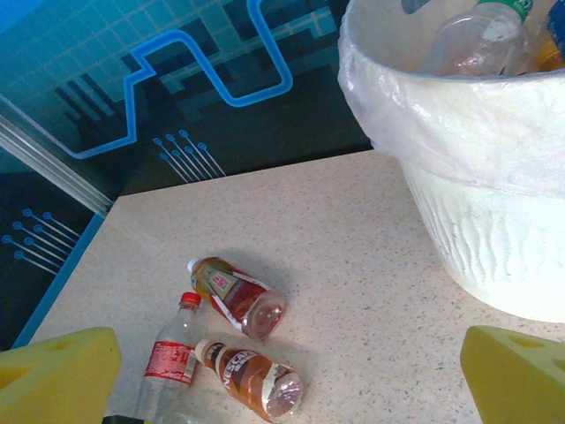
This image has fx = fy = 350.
Question: Which direction, right or left, gets the bottle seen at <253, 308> over to the white bin seen at <478, 145>?
Answer: Right

Question: Which way in the image, up or down, should the robot move the white bin seen at <478, 145> to put it at the bottle?
Answer: Down

Question: Is it true that advancing the gripper 21 cm would make its fingertips undershoot the bottle? (yes/no)
Answer: Yes

Question: versus the white bin seen at <478, 145>, is the bottle farther or closer in camera depth?
Answer: Farther

